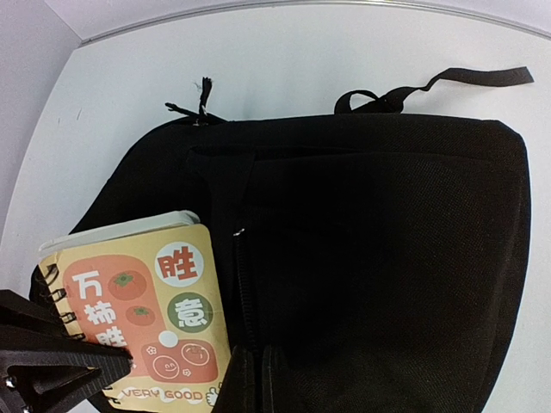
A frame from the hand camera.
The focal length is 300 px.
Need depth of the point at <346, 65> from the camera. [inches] about 12.9 in
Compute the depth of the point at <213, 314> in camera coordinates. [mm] about 129 mm
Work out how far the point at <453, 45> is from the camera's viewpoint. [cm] about 30.4 cm
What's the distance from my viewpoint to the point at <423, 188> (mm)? about 137 mm
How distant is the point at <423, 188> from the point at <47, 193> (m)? about 0.518 m
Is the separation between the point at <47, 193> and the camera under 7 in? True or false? false
